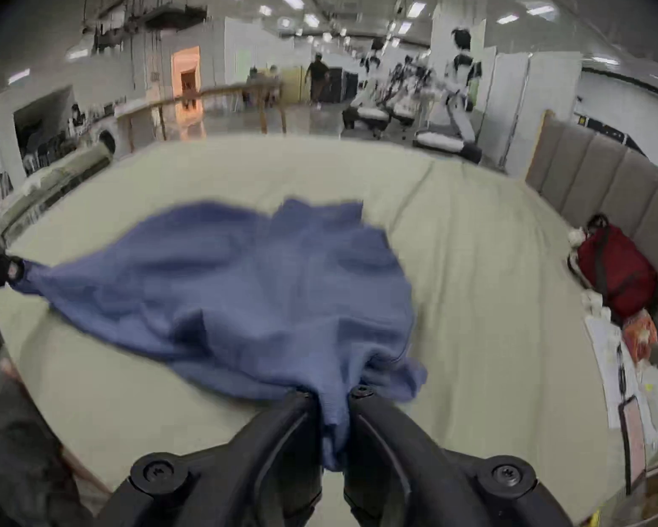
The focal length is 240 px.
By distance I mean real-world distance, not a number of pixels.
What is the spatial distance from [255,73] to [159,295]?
23.761ft

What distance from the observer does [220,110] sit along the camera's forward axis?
558.7 cm

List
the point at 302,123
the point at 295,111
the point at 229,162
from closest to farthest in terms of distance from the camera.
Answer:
the point at 229,162 → the point at 302,123 → the point at 295,111

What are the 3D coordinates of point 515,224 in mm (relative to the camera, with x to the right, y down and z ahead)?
(441, -99, 454)

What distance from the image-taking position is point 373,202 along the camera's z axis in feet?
1.518

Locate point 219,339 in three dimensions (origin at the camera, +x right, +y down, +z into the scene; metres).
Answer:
(-0.092, 0.062, 0.180)

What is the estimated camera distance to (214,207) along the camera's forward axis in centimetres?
36.5

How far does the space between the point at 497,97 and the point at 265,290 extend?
13.471 ft

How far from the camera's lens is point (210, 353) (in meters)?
0.189

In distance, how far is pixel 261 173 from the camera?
0.567 metres

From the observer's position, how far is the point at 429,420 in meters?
0.166

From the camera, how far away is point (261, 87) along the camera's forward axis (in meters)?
1.438

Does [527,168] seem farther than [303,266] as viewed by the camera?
Yes

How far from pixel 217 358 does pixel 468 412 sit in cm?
23.6

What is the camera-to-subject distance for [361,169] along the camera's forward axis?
0.614 m

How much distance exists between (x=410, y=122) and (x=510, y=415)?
16.217 ft

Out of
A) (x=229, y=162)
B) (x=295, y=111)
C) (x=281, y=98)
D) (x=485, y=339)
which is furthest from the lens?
(x=295, y=111)

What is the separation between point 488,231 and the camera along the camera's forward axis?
1.354ft

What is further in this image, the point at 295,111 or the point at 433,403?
the point at 295,111

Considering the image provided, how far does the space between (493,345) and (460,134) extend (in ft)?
8.175

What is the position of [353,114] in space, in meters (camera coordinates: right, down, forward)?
(0.346, -2.210, 3.122)

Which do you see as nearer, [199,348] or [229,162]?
[199,348]

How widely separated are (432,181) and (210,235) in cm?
56.5
